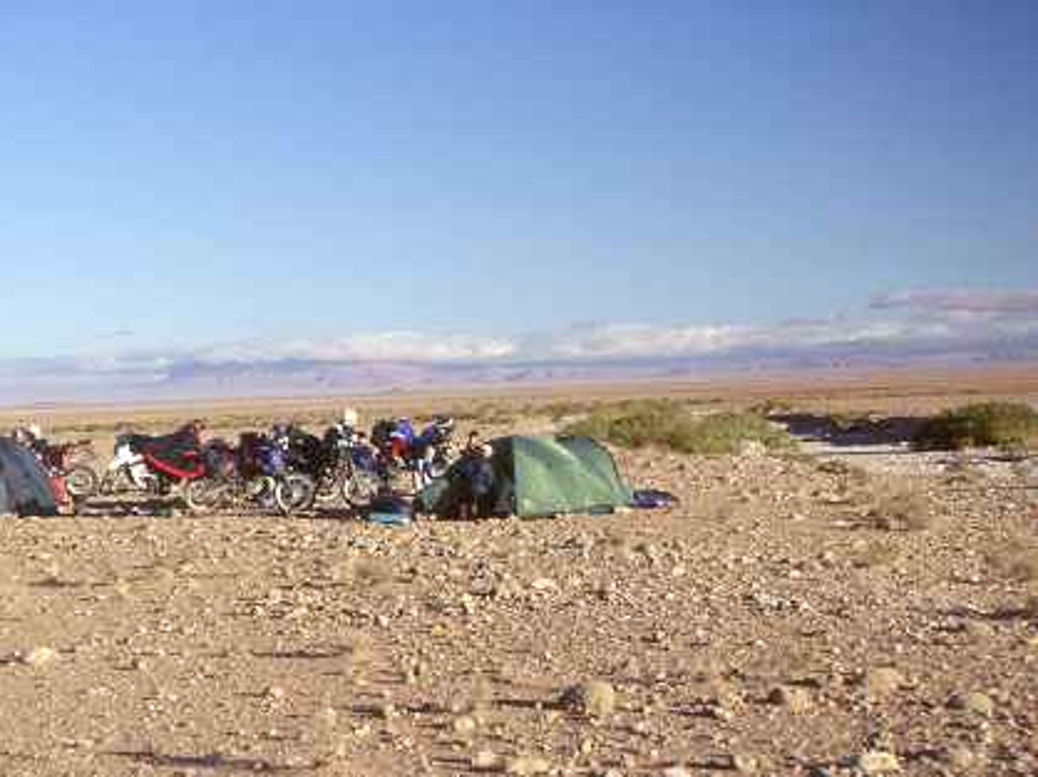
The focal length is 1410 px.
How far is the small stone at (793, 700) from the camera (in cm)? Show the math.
Edges: (768, 697), (813, 700)
True size ≈ 26.6 cm
Apparent size = sqrt((813 - 768)^2 + (700 - 697)^2) = 45 px
Depth = focal length * true size / apparent size = 1410 * 26.6 / 45 = 833.5 cm
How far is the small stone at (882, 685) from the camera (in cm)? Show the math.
Edges: (861, 683), (904, 683)
True size ≈ 25.7 cm
Apparent size = 904 - 861 = 43 px
Depth = focal length * true size / apparent size = 1410 * 25.7 / 43 = 842.7 cm
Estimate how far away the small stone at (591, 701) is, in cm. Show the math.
Edges: (558, 699), (617, 699)
True size ≈ 35.0 cm
Apparent size = 617 - 558 = 59 px
Depth = focal length * true size / apparent size = 1410 * 35.0 / 59 = 836.4 cm
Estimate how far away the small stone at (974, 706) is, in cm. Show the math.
Edges: (950, 698), (995, 710)
True size ≈ 26.8 cm
Apparent size = sqrt((995 - 950)^2 + (710 - 698)^2) = 47 px
Depth = focal length * true size / apparent size = 1410 * 26.8 / 47 = 804.0 cm
